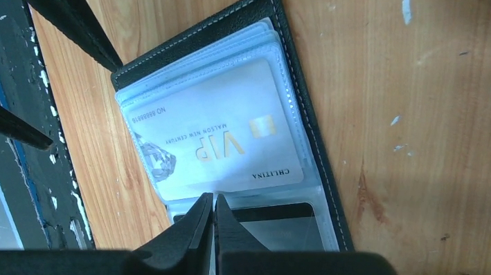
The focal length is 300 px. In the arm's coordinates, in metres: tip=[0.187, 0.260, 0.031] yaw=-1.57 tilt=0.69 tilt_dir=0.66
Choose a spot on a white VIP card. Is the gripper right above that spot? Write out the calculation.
White VIP card: at (215, 144)
Where the gripper would land: (225, 188)
Gap right in the image ≈ -0.001 m
Gap up in the image ≈ 0.027 m
Image right, in the arm's axes = (cos(yaw), sin(yaw)) = (cos(-1.57), sin(-1.57)) = (0.001, -1.000)
Image up, in the arm's axes = (-sin(yaw), cos(yaw)) = (1.000, 0.001)
Move = gap right × image right + gap up × image up = -0.001 × (0.001, -1.000) + 0.027 × (1.000, 0.001) = (0.027, 0.001) m
Target = tip + move = (0.187, 0.260) + (0.027, 0.001) = (0.214, 0.261) m
Length of the move = √(0.027² + 0.001²) = 0.027 m
Lined up (within 0.02 m)? 0.027 ≥ 0.02, so no
